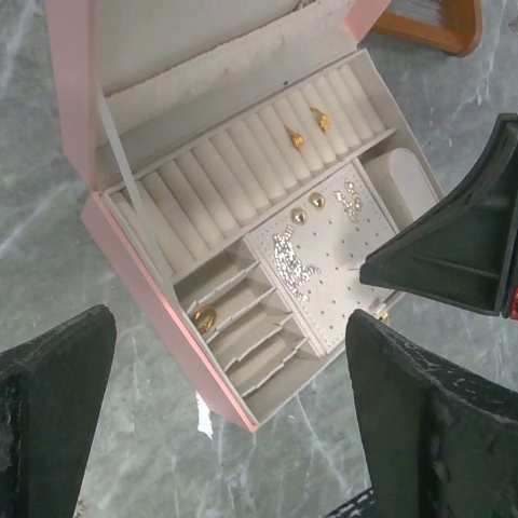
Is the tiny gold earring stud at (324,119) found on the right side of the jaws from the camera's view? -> yes
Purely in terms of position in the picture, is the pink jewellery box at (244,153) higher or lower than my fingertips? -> higher
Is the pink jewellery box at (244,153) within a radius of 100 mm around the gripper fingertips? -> no
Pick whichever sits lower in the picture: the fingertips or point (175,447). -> point (175,447)
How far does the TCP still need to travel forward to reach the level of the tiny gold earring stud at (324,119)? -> 21.1 cm
